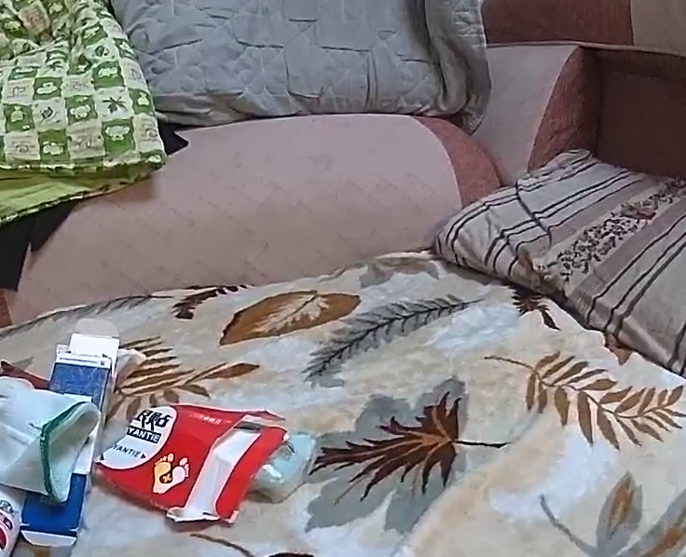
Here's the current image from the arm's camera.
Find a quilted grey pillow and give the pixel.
[284, 23]

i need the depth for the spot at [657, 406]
38.9 centimetres

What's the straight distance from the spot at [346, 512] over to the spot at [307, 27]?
74.7 centimetres

